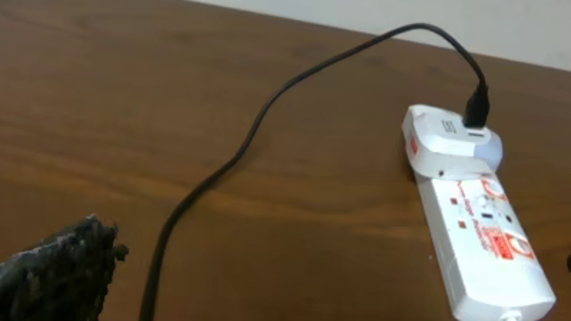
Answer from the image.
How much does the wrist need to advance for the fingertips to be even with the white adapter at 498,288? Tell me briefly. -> Something like 13.0 cm.
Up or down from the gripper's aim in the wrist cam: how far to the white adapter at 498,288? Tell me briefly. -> Approximately 14.8 cm down.
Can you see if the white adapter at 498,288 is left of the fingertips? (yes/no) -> No.
